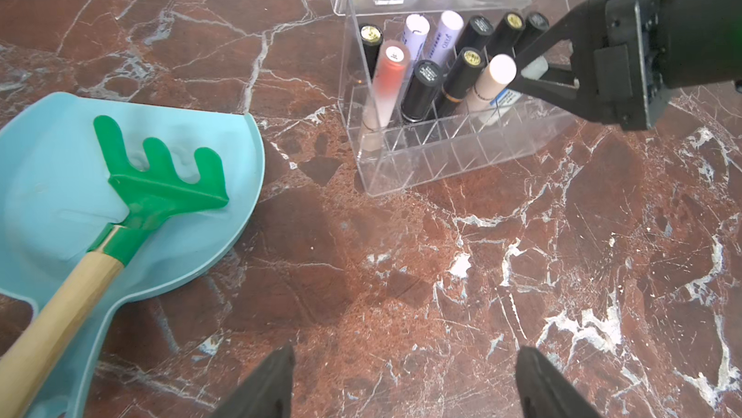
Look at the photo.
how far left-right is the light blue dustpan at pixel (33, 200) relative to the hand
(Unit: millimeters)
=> 223 mm to the left to line up with the light blue dustpan at pixel (33, 200).
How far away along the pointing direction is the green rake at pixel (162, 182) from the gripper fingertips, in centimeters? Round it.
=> Still 12 cm.
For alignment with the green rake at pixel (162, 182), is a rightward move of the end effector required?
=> No
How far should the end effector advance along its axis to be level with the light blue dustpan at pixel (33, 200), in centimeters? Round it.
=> About 10 cm.
